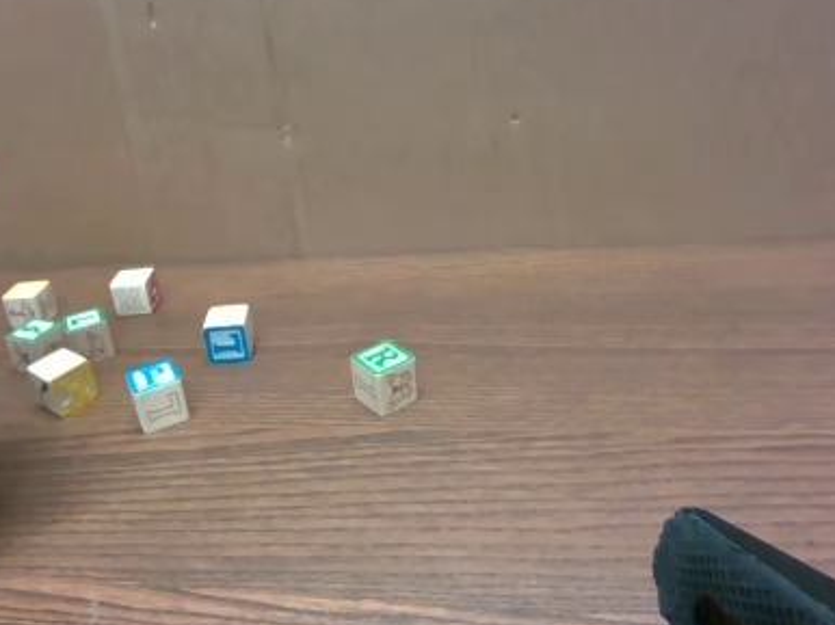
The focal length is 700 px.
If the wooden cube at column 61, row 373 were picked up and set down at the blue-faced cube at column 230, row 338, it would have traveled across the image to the right.
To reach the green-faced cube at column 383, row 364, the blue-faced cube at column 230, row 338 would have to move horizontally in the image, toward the right.
